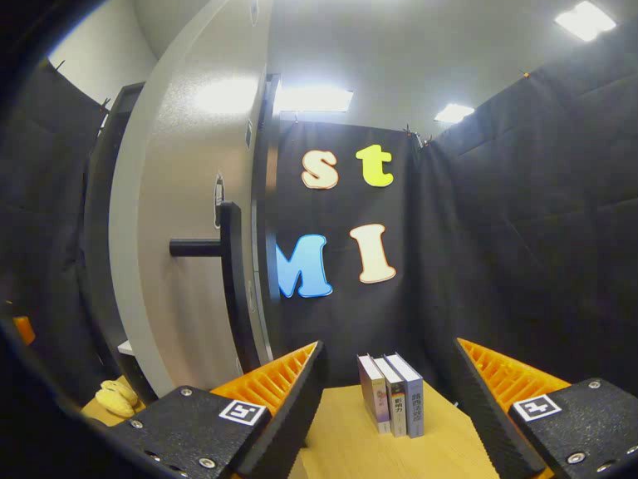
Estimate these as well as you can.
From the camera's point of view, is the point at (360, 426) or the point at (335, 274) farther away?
point at (335, 274)
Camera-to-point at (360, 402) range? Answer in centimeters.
64.7
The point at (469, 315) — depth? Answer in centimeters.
85.4
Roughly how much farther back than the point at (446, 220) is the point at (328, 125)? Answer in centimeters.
29.7
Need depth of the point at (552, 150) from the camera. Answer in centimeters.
52.0
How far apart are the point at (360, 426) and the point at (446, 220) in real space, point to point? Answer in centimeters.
93.9
